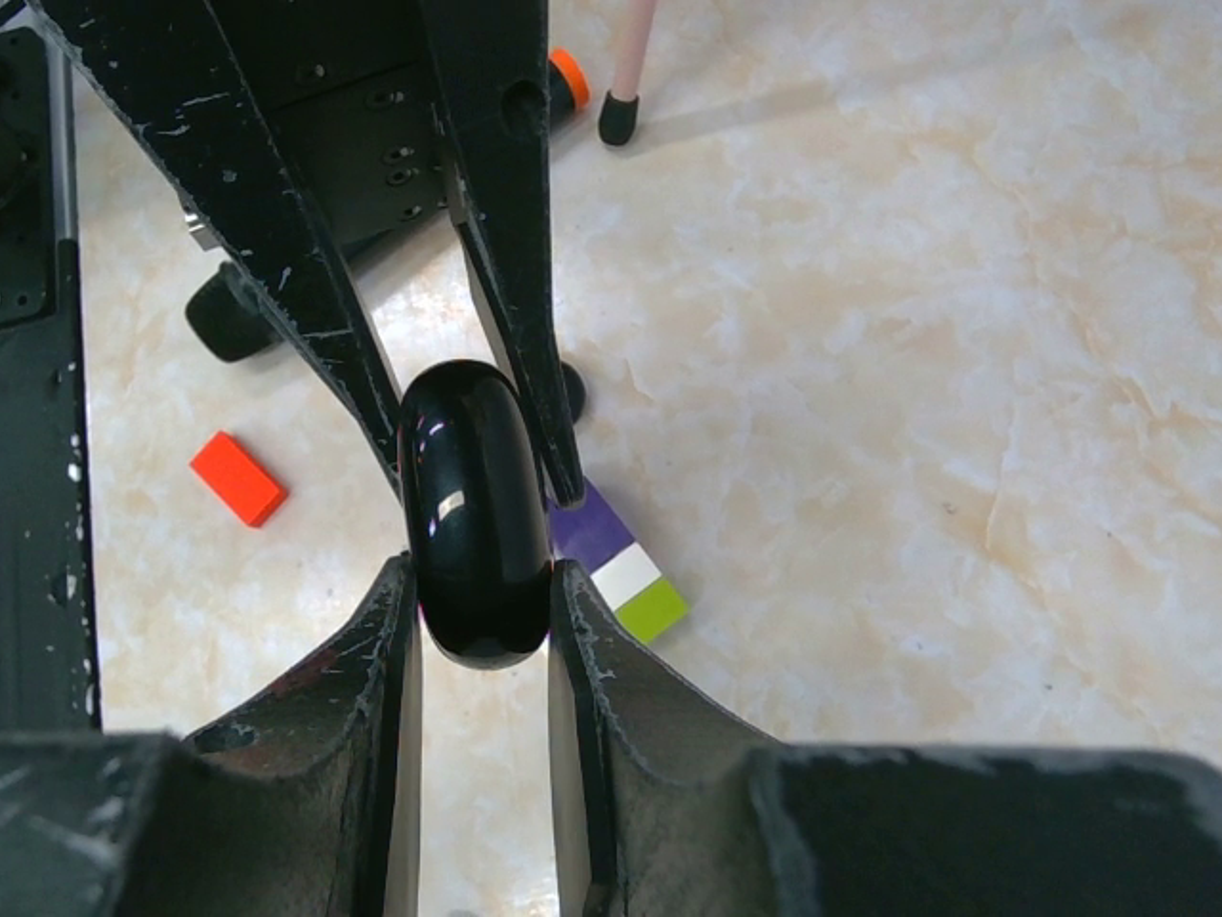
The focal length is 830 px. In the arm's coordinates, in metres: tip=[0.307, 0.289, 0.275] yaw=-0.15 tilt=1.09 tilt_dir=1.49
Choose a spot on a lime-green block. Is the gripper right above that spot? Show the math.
Lime-green block: at (653, 610)
Going straight down, the gripper lands at: (494, 578)
Offset right in the image: about 0.036 m
Offset up in the image: about 0.003 m
Image right, in the arm's axes = (cos(yaw), sin(yaw)) = (cos(-0.15), sin(-0.15)) = (0.989, -0.149)
Image up, in the arm's axes = (-sin(yaw), cos(yaw)) = (0.149, 0.989)
Move = offset right * image right + offset up * image up = 0.036 * (0.989, -0.149) + 0.003 * (0.149, 0.989) = (0.036, -0.002) m
Target = tip + move = (0.307, 0.289) + (0.036, -0.002) = (0.343, 0.287) m
Length of the move = sqrt(0.036^2 + (-0.002)^2) = 0.036 m
Lined up (within 0.02 m)? 0.036 >= 0.02, so no
